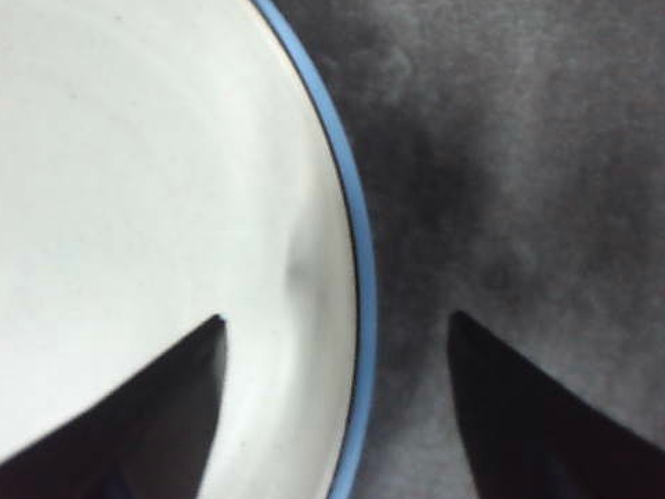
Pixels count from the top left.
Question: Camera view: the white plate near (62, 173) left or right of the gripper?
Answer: left

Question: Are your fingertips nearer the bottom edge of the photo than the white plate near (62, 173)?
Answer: yes

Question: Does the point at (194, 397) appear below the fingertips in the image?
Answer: yes

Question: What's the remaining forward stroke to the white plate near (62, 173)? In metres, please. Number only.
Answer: 0.051

